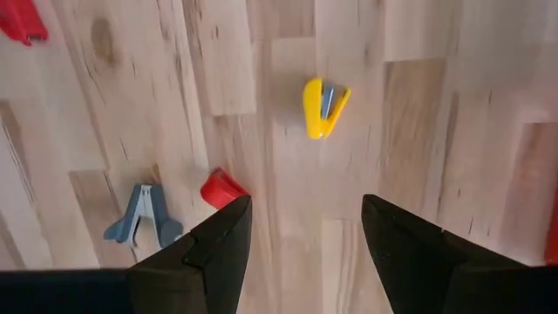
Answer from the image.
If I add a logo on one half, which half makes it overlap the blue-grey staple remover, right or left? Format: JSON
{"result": "left"}
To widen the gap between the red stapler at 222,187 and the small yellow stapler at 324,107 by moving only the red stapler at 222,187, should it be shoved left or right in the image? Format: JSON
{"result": "left"}
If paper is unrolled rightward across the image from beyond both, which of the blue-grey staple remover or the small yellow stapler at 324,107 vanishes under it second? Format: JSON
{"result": "the small yellow stapler"}
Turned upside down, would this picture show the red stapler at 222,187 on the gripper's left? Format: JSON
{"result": "no"}
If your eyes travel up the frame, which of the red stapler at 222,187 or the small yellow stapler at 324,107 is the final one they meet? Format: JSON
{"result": "the small yellow stapler"}
